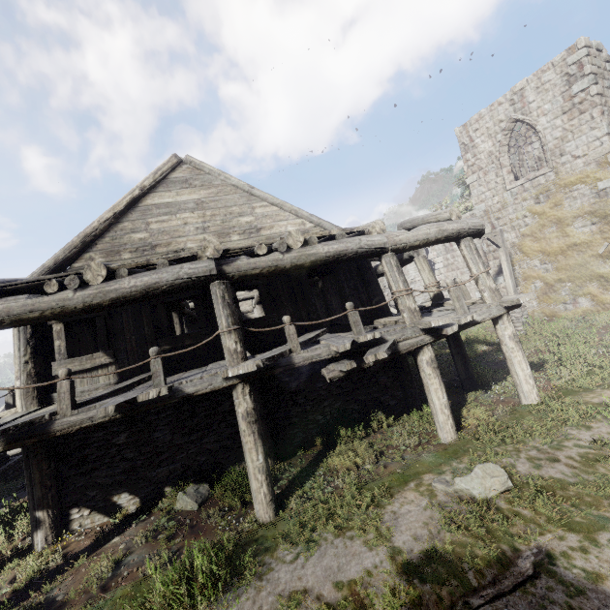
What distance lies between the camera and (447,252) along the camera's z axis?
21.4 metres

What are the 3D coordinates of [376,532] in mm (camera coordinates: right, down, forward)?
(1029, 3285, 4499)

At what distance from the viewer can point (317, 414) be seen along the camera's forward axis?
870cm

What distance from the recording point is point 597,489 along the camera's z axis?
4441 millimetres

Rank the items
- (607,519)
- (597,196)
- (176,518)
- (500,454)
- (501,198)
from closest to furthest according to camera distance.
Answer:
(607,519) < (500,454) < (176,518) < (597,196) < (501,198)

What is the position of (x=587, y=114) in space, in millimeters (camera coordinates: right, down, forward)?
(11704, -7895, 12865)

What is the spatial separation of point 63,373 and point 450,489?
22.6 ft

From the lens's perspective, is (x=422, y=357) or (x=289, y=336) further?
(x=422, y=357)

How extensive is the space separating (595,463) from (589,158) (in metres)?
14.0

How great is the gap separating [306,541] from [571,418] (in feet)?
18.5

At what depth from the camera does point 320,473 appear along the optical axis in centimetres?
697

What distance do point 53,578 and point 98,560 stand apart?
2.31ft

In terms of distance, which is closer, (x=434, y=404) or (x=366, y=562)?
(x=366, y=562)

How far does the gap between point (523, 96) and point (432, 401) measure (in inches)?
633

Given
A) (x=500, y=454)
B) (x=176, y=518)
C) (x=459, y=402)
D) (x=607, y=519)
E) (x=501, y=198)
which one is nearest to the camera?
(x=607, y=519)

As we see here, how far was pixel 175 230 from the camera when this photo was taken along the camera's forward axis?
8.85 m

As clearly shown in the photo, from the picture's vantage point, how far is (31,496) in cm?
665

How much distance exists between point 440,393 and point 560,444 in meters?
2.18

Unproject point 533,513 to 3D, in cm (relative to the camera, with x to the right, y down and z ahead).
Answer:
(310, 283, 422)

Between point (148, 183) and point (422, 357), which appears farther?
point (148, 183)

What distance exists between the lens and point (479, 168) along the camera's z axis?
56.2 feet

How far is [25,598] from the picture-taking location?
5231 mm

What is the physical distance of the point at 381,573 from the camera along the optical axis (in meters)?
3.90
